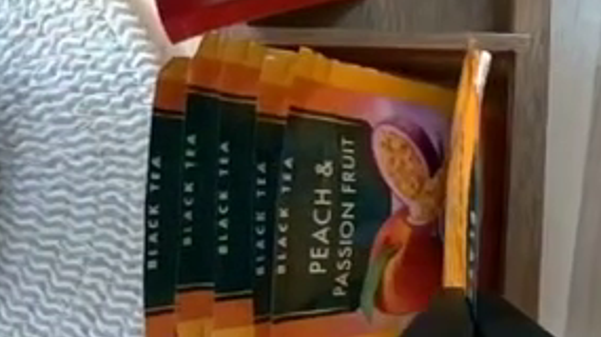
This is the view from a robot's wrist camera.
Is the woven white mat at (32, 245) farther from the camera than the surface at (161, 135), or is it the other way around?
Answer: The woven white mat at (32, 245).
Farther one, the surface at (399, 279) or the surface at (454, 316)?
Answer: The surface at (399, 279).
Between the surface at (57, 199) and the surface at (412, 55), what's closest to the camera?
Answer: The surface at (412, 55).
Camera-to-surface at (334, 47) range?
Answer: Roughly 16.0 cm.
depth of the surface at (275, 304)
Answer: Roughly 13.8 cm.
